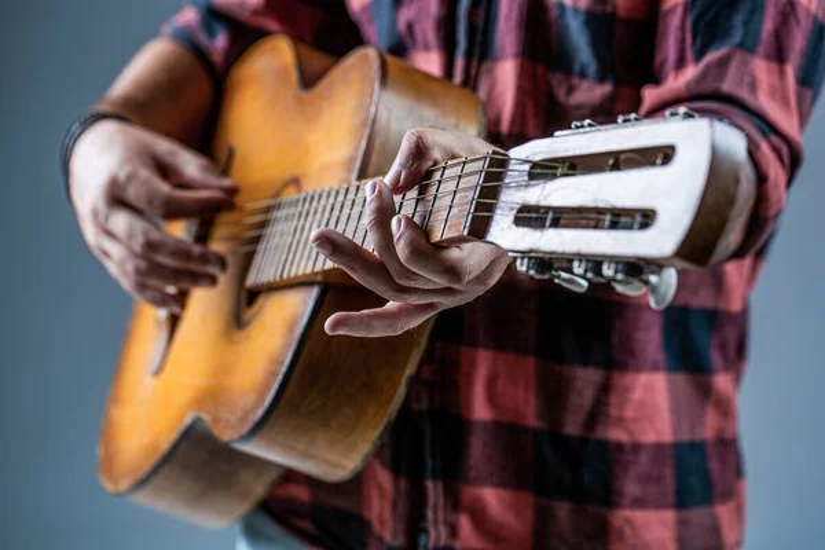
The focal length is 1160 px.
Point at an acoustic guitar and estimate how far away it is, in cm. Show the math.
Location: (279, 289)
Opposite edges: (103, 421), (692, 113)
Span in pixels = √((692 - 103)² + (421 - 113)²) = 665 px
Real span ≈ 50.5 cm
Distance = focal length · real span / span in pixels = 1160 · 50.5 / 665 = 88.1 cm
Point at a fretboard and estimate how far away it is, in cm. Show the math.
Location: (345, 215)
Opposite edges: (255, 250), (499, 179)
Span in pixels = √((499 - 255)² + (250 - 179)²) = 254 px
Real span ≈ 16.4 cm
Distance = focal length · real span / span in pixels = 1160 · 16.4 / 254 = 74.9 cm
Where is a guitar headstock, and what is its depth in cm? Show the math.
Location: (626, 201)
Opposite edges: (488, 226), (752, 182)
Span in pixels = √((752 - 488)² + (226 - 182)²) = 268 px
Real span ≈ 13.0 cm
Distance = focal length · real span / span in pixels = 1160 · 13.0 / 268 = 56.3 cm
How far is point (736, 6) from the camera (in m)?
0.826
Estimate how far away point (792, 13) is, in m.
0.828
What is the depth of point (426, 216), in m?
0.654
